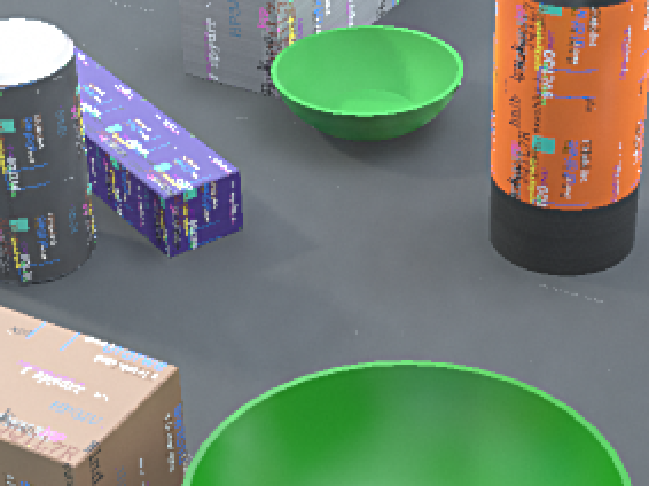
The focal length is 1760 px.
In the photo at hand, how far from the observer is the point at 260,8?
1.03 m

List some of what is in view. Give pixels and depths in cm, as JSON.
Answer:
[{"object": "can", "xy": [19, 150], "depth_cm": 85.4}]

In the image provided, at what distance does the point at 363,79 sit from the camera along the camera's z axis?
1.06 meters

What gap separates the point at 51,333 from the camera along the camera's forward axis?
742 mm

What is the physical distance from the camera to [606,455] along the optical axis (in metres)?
0.70

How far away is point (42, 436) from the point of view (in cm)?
68.5

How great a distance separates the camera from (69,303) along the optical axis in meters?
0.89

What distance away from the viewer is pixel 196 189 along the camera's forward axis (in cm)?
90.8

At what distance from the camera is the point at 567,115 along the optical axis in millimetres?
845
